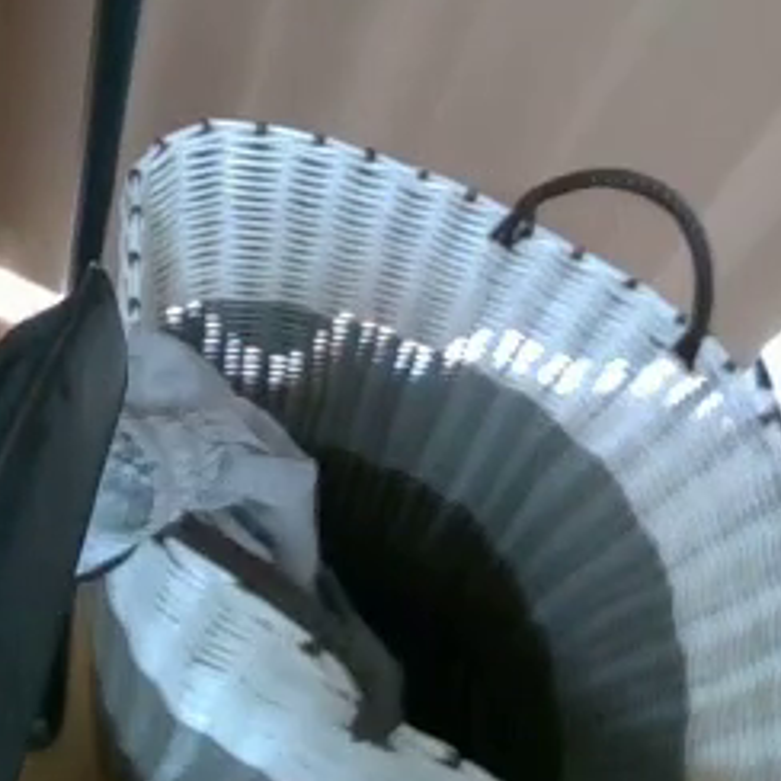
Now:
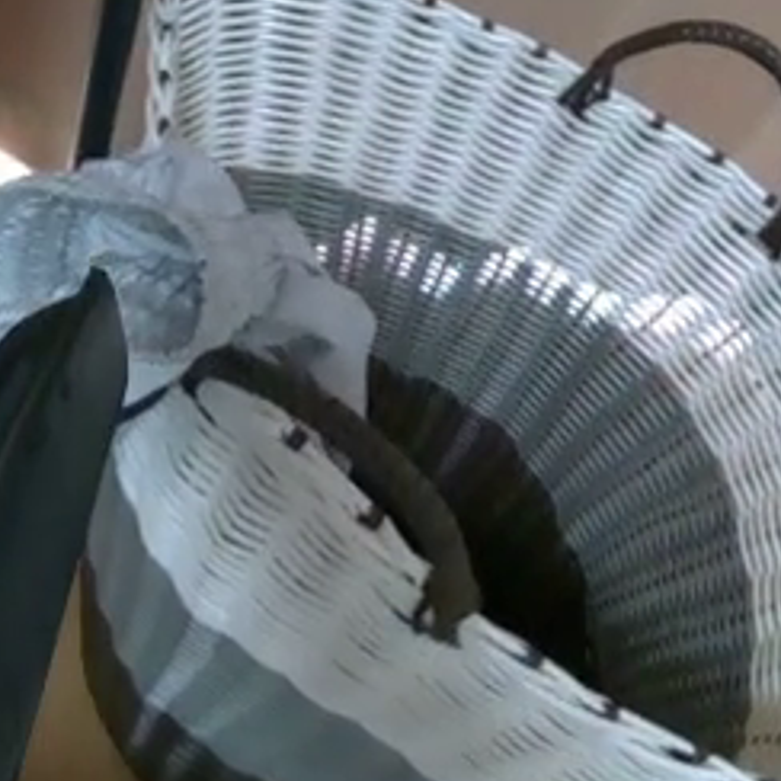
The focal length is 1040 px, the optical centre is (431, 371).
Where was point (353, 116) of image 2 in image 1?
[313, 252]
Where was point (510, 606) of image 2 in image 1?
[485, 676]
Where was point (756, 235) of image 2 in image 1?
[672, 348]
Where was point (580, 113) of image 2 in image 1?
[511, 247]
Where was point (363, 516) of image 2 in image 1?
[307, 645]
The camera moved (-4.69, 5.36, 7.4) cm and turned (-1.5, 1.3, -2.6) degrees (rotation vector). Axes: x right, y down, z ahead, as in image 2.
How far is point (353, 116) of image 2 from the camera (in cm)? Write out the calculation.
Match in image 1: (313, 252)
Lens distortion: small
Corrected for the turn = (313, 252) rotated by (1.5, -1.3, 2.6) degrees = (295, 218)
Parallax in y = 218 - 116 = 102 px
Pixels from centre = 218 - 371 = -153 px
Depth = (focal length × move down - pixels from centre × move ahead) / parallax = (1040 × 5.36 - (-153) × 7.4) / 102 = (5574.4 - (-1132.2)) / 102 = 6706.6 / 102 = 65.8 cm
